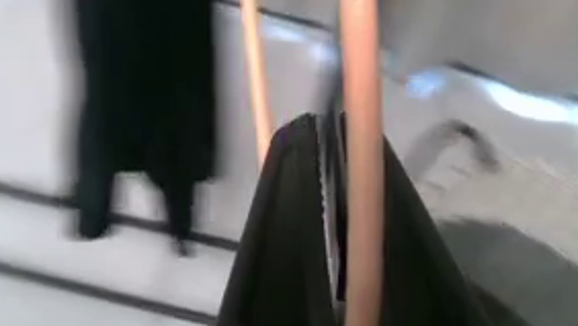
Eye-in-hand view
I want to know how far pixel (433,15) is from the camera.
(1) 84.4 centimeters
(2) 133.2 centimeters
(2)
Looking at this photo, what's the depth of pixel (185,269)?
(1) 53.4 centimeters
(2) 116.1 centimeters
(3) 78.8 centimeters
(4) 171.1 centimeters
(2)
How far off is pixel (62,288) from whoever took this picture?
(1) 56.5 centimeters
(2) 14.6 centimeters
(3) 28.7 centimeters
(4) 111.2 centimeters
(4)
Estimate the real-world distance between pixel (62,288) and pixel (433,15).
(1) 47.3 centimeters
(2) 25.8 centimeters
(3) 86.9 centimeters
(3)
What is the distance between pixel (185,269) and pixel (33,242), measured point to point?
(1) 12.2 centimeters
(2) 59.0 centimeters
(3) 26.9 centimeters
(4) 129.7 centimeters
(3)
